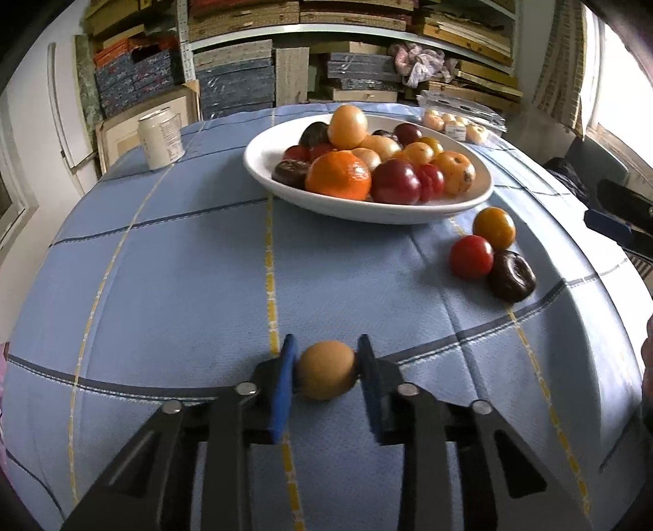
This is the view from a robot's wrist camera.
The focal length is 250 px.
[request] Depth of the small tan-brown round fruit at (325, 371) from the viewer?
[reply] Roughly 9.8 cm.
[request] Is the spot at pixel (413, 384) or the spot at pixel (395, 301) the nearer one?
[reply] It's the spot at pixel (413, 384).
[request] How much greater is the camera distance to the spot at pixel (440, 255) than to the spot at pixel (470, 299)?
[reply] That's about 2.4 cm.
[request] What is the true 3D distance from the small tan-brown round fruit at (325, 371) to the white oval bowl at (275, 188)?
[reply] 12.6 cm or so.
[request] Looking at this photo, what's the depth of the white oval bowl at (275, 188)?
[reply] Approximately 16.6 cm.
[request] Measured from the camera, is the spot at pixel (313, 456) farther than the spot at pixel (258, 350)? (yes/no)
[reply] no
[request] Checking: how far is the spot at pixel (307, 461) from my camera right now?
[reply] I'd estimate 9.1 cm.
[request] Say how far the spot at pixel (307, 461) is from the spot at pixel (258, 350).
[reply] Straight line: 6.3 cm.
